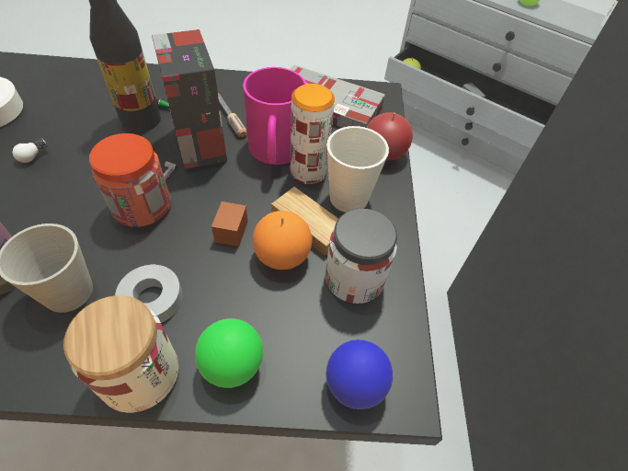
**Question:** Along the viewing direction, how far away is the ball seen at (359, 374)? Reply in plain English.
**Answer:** 40.9 centimetres, roughly.

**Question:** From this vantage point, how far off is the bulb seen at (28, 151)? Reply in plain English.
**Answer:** About 61.5 centimetres from the camera.

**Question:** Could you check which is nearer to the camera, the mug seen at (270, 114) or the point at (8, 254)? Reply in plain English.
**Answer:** The point at (8, 254) is closer to the camera.

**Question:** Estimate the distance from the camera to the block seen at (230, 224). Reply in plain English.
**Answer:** I'd estimate 54.4 centimetres.

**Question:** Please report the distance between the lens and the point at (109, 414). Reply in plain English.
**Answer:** About 43.7 centimetres from the camera.

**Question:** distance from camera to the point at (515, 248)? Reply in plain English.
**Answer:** The camera is 95.4 centimetres from the point at (515, 248).

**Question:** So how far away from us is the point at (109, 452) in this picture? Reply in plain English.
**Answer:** Roughly 107.7 centimetres from the viewpoint.

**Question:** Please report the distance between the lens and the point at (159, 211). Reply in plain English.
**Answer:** Looks like 56.7 centimetres.

